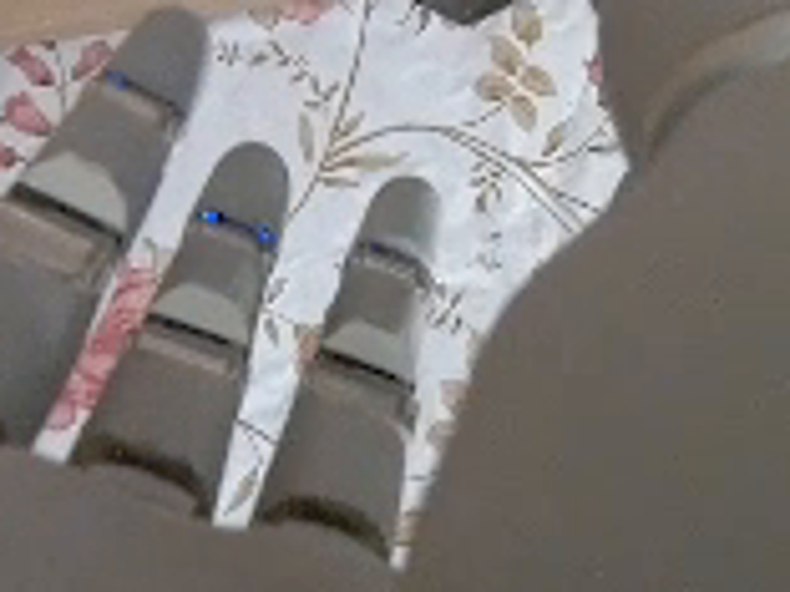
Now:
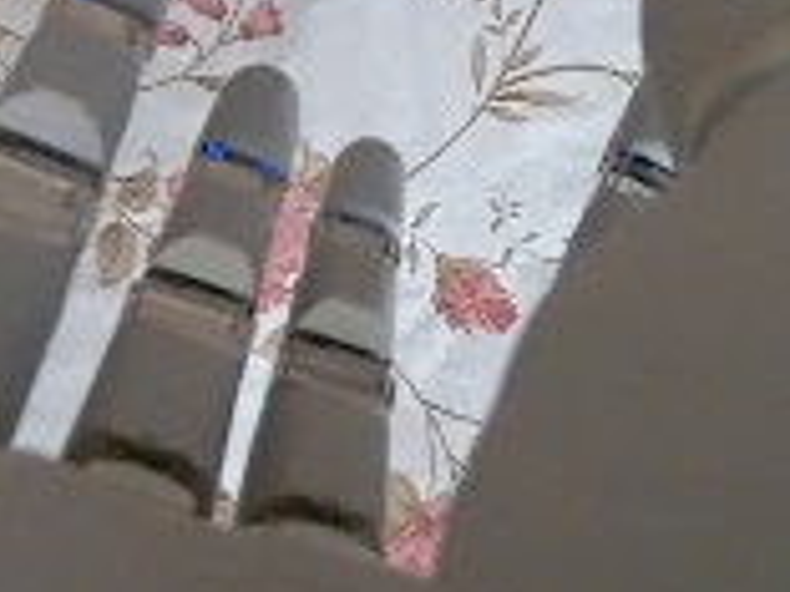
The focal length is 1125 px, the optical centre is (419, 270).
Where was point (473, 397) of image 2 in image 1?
hidden
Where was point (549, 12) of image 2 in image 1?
[363, 82]
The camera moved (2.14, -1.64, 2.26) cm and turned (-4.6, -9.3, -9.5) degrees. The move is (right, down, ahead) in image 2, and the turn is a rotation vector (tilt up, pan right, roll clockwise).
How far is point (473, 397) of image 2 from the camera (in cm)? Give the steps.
Same point in image 1: hidden, so can't triangulate
Depth by eye: about 55.4 cm
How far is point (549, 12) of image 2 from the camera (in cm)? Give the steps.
Same point in image 1: (363, 82)
Lens distortion: small, but non-square pixels can throw off triangulation
Depth by eye: about 57.6 cm
